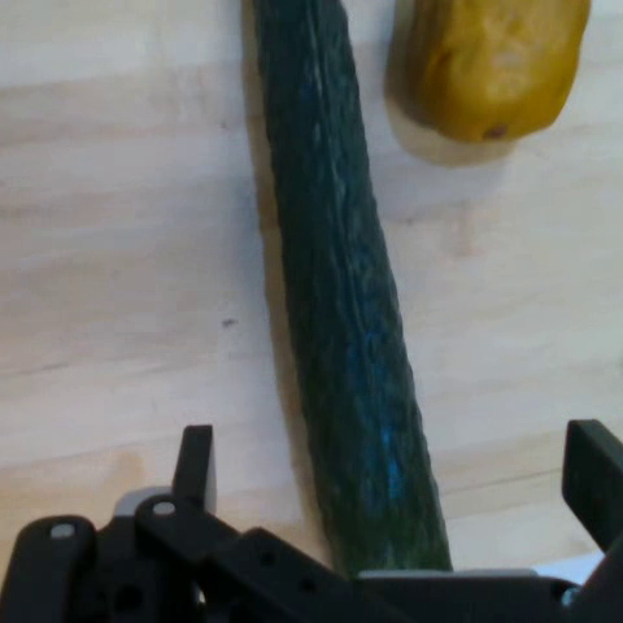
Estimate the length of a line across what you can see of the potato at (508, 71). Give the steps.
True size ≈ 5.8 cm
Edge pixels: (409, 71), (576, 71)
Apparent size = 576 - 409 = 167 px
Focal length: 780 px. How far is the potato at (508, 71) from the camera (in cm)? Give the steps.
Depth = focal length · true size / apparent size = 780 · 5.8 / 167 = 27.1 cm
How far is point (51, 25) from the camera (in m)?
0.314
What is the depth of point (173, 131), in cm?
30.8
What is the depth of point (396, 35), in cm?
32.6
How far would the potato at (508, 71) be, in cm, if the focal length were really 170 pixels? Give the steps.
Depth = focal length · true size / apparent size = 170 · 5.8 / 167 = 5.9 cm
